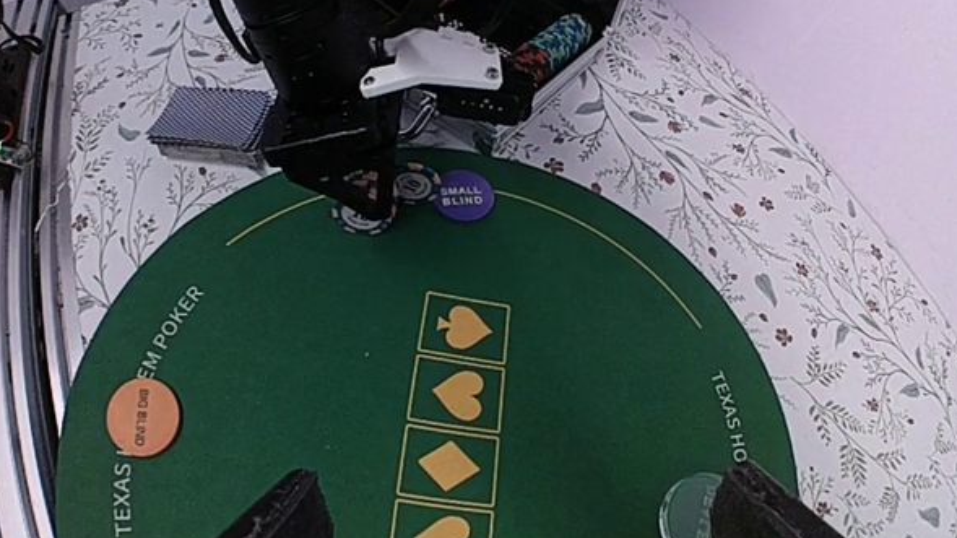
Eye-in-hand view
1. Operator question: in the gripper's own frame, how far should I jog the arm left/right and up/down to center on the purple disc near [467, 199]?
left 34 millimeters and down 73 millimeters
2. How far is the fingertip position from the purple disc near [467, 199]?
about 320 millimeters
